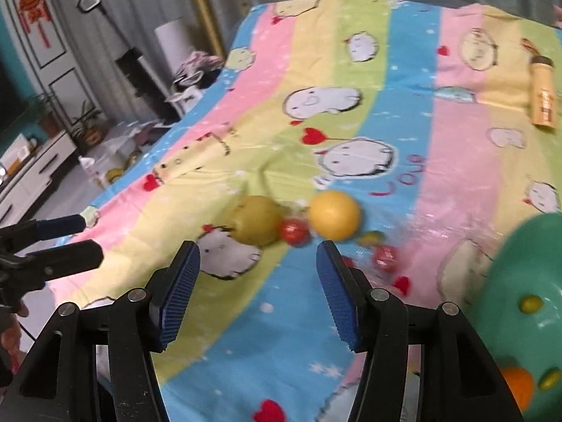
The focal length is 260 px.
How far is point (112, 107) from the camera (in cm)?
199.4
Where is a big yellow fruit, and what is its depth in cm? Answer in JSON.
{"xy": [333, 214], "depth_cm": 24.7}
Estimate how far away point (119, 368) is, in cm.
4.3
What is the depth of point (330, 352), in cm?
17.7
